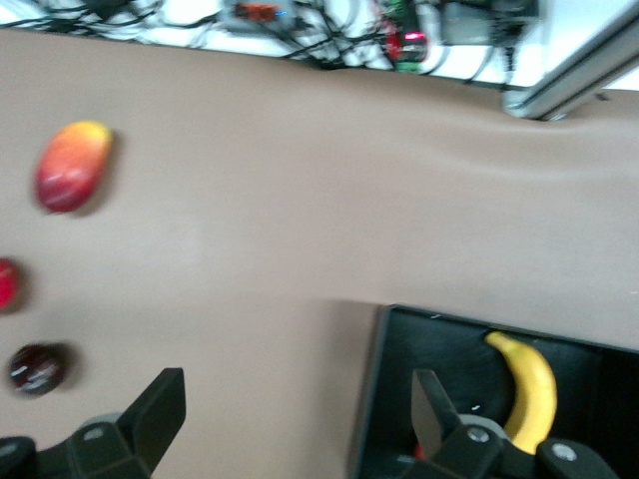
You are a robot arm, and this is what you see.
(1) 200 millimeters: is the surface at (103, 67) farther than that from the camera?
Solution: yes
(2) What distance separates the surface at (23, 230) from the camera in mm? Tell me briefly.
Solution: Approximately 494 millimeters.
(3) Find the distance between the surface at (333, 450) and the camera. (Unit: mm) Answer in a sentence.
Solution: It's roughly 488 millimeters from the lens.
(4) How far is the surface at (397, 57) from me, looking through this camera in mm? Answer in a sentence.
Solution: The surface at (397, 57) sits about 500 millimeters away.
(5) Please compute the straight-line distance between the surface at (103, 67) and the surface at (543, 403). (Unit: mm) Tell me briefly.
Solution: Somewhere around 700 millimeters.
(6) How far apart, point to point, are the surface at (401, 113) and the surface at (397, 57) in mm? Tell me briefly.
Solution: About 70 millimeters apart.
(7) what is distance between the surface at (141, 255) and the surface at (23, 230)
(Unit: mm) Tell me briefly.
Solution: About 156 millimeters, straight-line.
